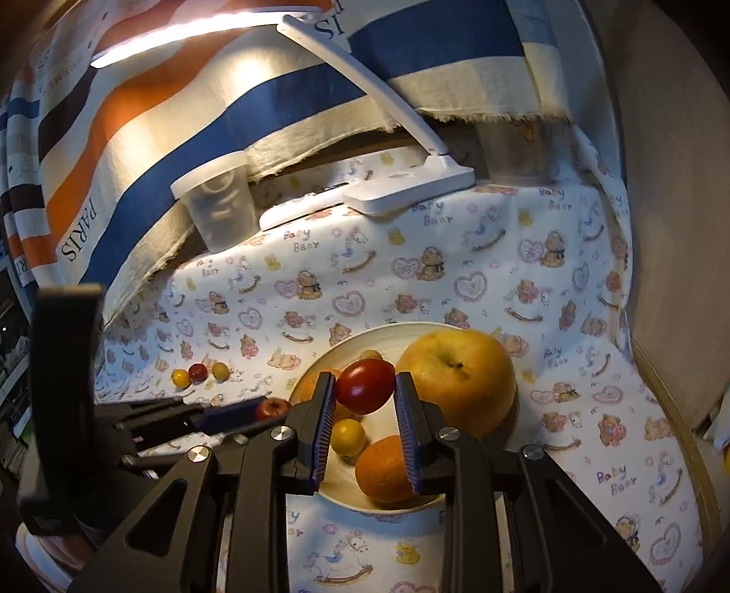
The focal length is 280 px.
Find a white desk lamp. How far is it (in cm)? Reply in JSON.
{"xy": [439, 175], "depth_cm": 24.2}
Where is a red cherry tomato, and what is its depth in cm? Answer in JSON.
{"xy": [363, 387], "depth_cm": 11.1}
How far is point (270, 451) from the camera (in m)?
0.069
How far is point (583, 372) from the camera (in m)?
0.230
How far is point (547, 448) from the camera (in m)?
0.166
